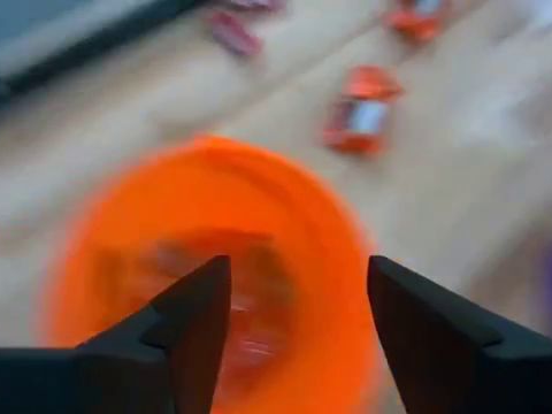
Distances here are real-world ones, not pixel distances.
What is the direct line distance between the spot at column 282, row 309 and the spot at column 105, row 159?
approx. 17.1cm
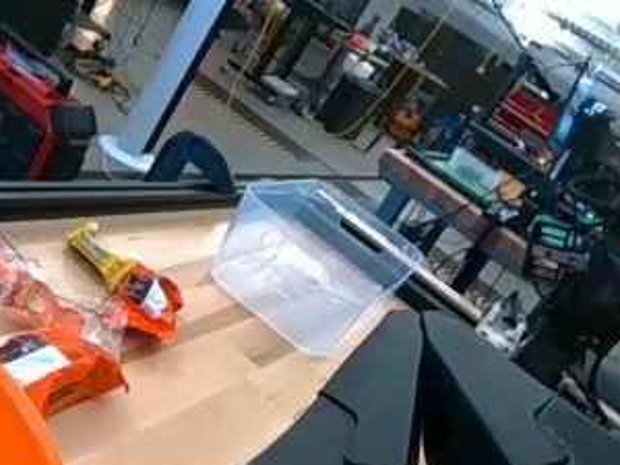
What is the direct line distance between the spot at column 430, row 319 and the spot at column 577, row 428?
approx. 3.8cm
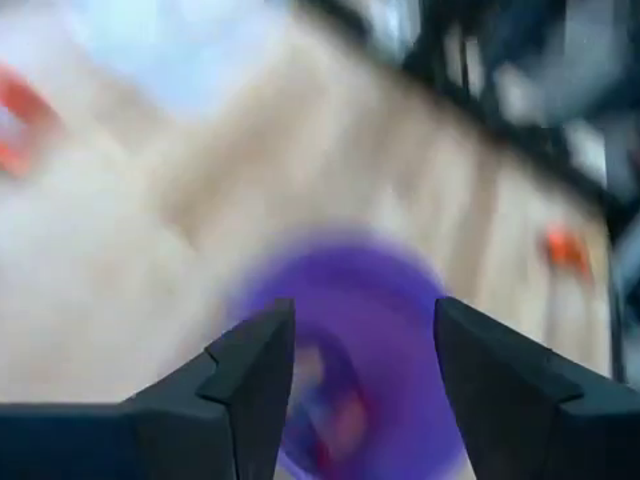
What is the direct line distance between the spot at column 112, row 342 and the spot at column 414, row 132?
approx. 40.2cm
